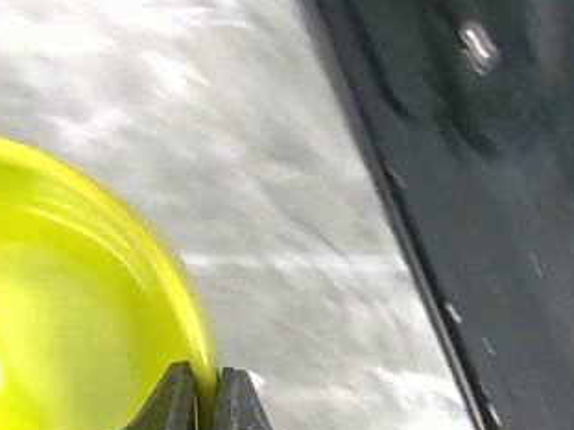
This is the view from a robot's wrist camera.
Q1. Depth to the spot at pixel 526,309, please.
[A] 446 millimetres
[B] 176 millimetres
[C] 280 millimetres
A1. [C]

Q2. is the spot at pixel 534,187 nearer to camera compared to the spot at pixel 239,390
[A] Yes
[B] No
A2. [B]

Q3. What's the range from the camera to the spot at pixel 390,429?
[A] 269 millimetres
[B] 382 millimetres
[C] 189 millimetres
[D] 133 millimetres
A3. [A]

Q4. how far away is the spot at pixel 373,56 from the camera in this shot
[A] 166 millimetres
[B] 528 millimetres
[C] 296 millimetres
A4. [C]

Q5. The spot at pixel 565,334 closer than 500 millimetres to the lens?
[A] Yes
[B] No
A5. [A]

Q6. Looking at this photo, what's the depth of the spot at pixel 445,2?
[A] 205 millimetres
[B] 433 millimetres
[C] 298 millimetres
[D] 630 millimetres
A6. [C]

